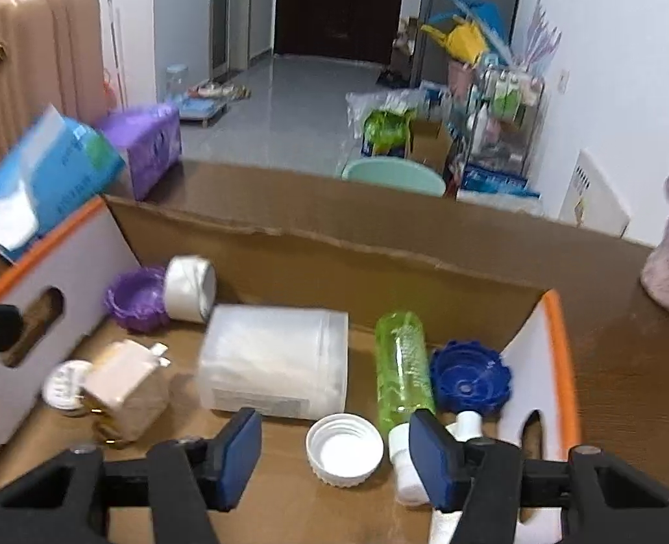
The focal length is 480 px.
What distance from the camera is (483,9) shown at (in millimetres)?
2117

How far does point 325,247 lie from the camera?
1.020 feet

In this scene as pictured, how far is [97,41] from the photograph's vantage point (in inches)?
18.78

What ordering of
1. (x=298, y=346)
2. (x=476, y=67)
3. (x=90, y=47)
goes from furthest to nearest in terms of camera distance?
(x=476, y=67) > (x=90, y=47) > (x=298, y=346)

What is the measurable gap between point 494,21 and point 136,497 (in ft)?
8.483

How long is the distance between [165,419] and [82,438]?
54 mm

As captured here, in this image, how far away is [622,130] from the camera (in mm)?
1030

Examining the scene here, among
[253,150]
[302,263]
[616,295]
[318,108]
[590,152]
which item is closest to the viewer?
[302,263]

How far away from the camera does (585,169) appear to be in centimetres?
122.2

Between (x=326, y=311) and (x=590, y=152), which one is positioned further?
(x=590, y=152)

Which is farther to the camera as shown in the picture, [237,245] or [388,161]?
[388,161]

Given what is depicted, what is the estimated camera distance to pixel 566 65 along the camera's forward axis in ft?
4.905

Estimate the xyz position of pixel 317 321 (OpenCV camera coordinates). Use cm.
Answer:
(-1.0, 2.9, 28.3)

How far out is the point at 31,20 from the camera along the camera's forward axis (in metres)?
0.361

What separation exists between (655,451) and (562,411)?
14.0 centimetres

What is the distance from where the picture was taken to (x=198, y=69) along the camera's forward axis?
3.134m

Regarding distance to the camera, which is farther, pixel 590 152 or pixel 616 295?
pixel 590 152

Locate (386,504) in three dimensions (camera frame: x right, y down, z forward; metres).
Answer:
(0.028, 0.123, 0.234)

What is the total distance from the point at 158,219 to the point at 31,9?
28.4cm

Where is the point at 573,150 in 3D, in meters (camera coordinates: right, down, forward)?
(0.755, -0.395, 1.372)

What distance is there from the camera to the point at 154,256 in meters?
0.352

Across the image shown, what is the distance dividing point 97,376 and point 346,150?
258.6 cm

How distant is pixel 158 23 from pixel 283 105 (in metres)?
1.111
